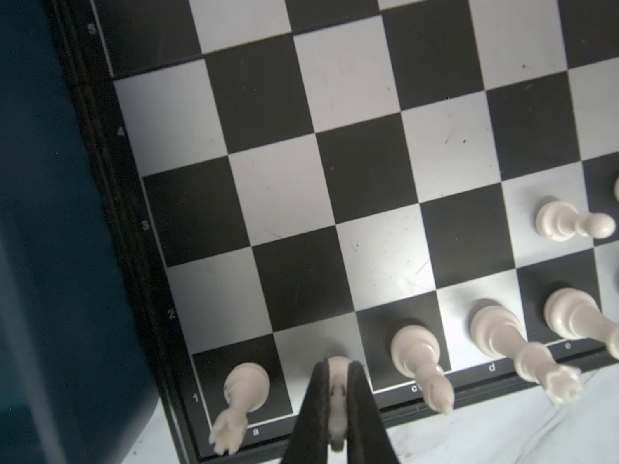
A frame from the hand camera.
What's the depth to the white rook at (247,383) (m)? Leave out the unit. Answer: 0.115
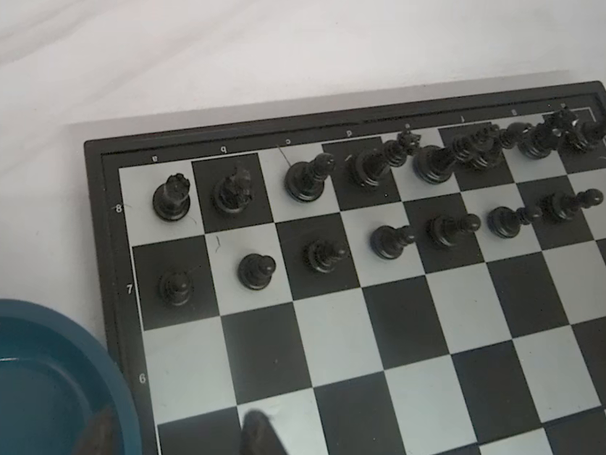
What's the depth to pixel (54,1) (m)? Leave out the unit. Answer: 0.246
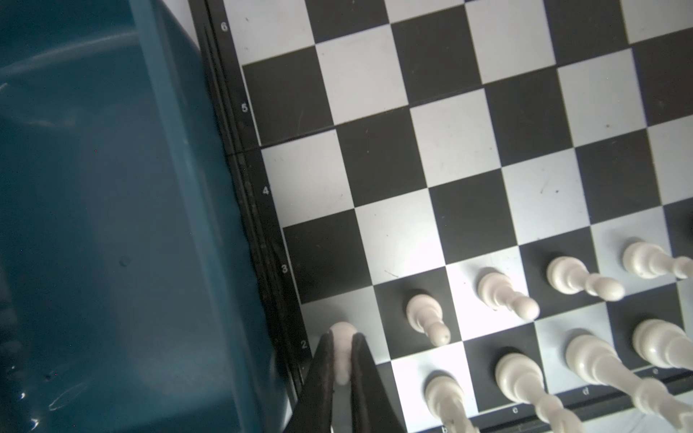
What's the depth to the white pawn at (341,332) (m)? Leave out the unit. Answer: 0.104
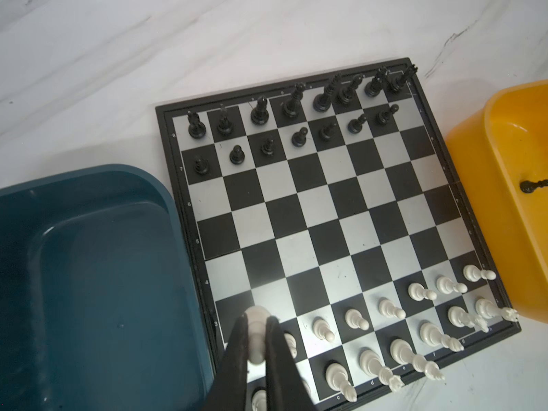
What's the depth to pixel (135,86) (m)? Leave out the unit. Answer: 0.256
